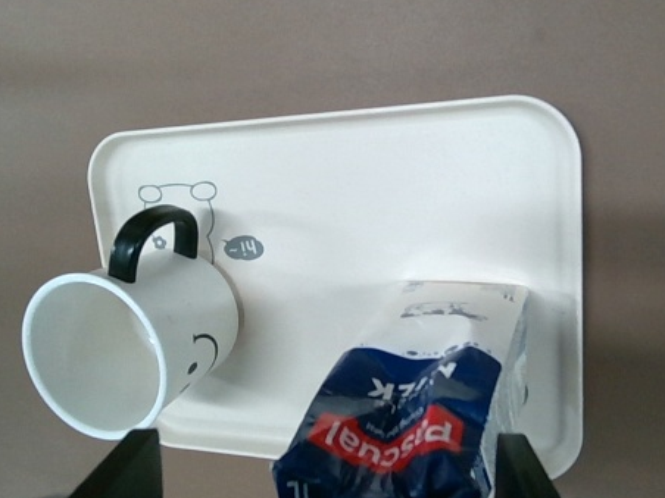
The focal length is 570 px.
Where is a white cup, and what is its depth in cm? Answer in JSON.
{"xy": [118, 340], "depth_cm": 36.0}
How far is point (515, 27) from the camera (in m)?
0.292
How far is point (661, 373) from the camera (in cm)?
30.4
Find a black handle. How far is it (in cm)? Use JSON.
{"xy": [147, 222], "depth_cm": 31.0}
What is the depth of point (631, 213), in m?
0.293
